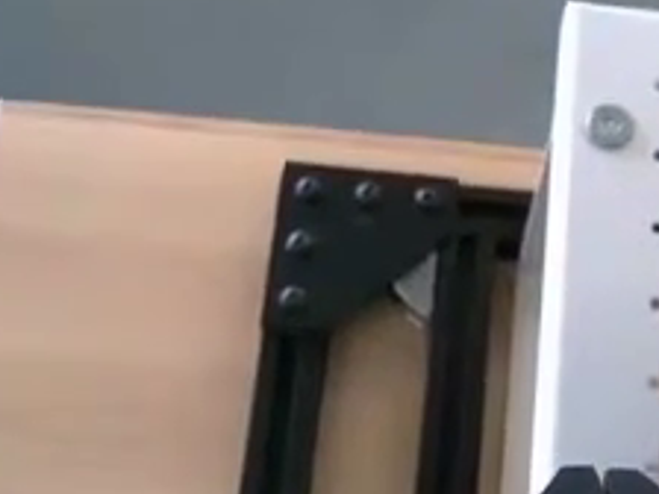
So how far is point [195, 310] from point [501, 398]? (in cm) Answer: 11.1 cm.
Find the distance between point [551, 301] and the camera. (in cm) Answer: 18.1 cm.
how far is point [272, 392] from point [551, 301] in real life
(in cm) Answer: 15.5 cm.
